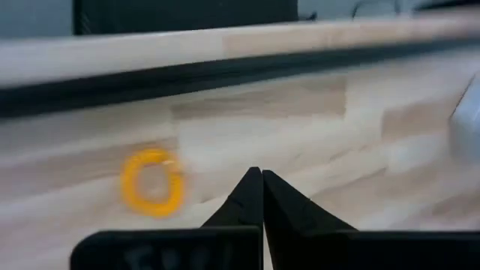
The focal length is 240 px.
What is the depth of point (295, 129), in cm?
28.8
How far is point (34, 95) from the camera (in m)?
0.18
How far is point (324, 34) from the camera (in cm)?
28.4
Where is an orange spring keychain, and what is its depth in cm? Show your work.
Pixel: (148, 156)
Opposite edges: (153, 148), (153, 215)
Apparent size = 215 - 148 = 67 px
True size ~ 6.5 cm
Distance = focal length * true size / apparent size = 240 * 6.5 / 67 = 23.3 cm
